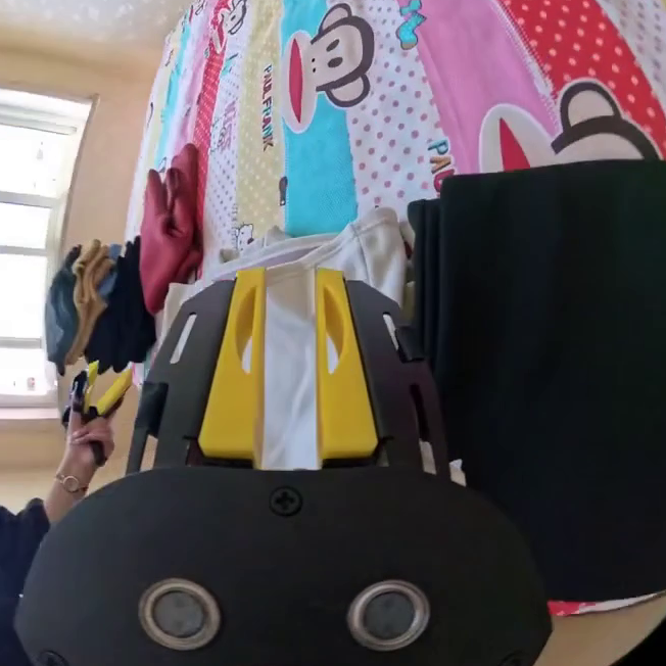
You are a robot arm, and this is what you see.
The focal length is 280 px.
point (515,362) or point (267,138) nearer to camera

point (515,362)

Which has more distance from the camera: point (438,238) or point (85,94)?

point (85,94)

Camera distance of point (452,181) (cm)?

16 centimetres

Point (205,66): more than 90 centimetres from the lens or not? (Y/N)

N

